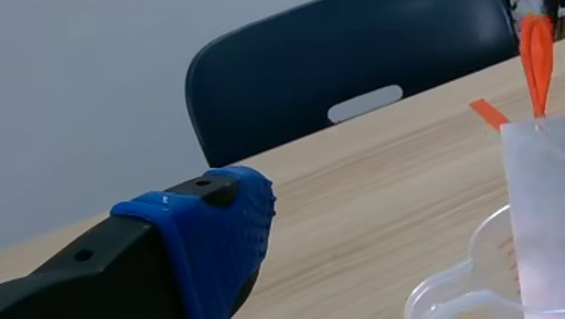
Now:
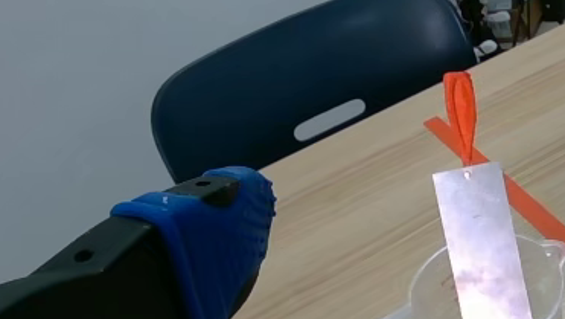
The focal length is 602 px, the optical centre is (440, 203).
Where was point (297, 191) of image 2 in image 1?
[337, 161]
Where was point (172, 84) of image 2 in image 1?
[209, 53]
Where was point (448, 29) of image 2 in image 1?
[495, 20]
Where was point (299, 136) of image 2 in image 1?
[332, 117]
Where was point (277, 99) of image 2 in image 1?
[315, 77]
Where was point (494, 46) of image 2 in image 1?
hidden
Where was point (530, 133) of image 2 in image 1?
out of view
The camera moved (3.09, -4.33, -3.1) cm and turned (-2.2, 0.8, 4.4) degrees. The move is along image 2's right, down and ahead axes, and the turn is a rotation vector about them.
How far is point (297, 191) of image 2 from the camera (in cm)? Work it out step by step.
Same point in image 1: (337, 161)
Lens distortion: small
With the camera's turn undone = (337, 161) rotated by (2.2, -0.8, -4.4) degrees = (324, 146)
Parallax in y = 146 - 191 = -45 px
Pixels from centre = 146 - 203 = -57 px
Depth = (focal length · move down - pixels from centre · move ahead) / parallax = (602 · (-4.33) - (-57) · (-3.1)) / (-45) = (-2606.66 - 176.7) / (-45) = -2783.36 / (-45) = 61.9 cm
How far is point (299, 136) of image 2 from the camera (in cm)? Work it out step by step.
Same point in image 1: (332, 117)
Lens distortion: small
With the camera's turn undone = (332, 117) rotated by (2.2, -0.8, -4.4) degrees = (315, 102)
Parallax in y = 102 - 136 = -34 px
Pixels from centre = 102 - 203 = -101 px
Depth = (focal length · move down - pixels from centre · move ahead) / parallax = (602 · (-4.33) - (-101) · (-3.1)) / (-34) = (-2606.66 - 313.1) / (-34) = -2919.76 / (-34) = 85.9 cm
